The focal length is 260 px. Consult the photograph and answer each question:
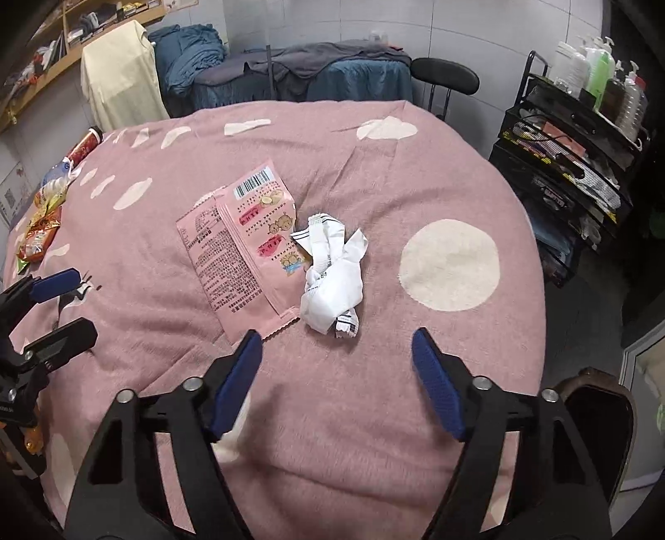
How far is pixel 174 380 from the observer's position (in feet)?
0.462

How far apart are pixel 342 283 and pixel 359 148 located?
143 millimetres

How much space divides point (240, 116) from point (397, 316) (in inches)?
14.73

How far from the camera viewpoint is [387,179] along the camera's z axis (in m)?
0.195

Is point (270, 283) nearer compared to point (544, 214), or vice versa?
point (270, 283)

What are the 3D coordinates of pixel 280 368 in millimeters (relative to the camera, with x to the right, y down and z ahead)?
(-38, 66, 158)

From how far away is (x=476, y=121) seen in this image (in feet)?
2.908

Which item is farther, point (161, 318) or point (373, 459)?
point (161, 318)

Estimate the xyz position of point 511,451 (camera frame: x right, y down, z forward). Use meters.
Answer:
(0.087, 0.092, 0.080)

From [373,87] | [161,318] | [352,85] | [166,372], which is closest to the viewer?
[166,372]

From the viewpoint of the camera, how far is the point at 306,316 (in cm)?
15.7

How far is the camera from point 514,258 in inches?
6.04

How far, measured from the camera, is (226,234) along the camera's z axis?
7.48 inches

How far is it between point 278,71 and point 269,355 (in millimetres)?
866

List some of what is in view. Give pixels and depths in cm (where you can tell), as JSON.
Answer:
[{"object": "pink spotted cloth", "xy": [332, 416], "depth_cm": 10.6}, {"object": "bottle-topped rack", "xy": [581, 137]}, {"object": "blue-draped bed", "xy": [357, 77], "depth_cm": 69.1}, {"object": "black stool", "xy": [444, 81], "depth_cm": 78.1}]

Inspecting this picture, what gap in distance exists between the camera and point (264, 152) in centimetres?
24.3

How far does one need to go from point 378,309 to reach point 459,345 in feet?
0.177

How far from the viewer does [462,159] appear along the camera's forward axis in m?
0.214
